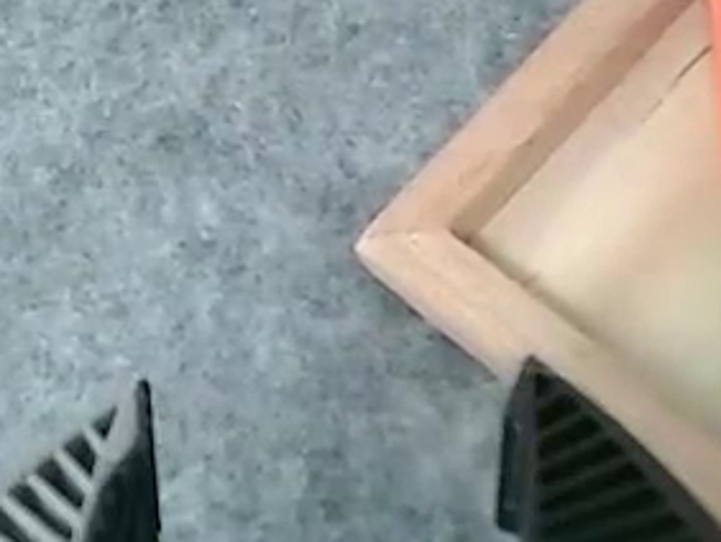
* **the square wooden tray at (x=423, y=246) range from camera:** 0.167 meters
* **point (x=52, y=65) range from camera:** 0.212 meters
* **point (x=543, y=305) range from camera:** 0.160 meters
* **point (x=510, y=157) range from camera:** 0.169 meters
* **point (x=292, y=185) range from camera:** 0.186 meters
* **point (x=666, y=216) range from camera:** 0.165 meters
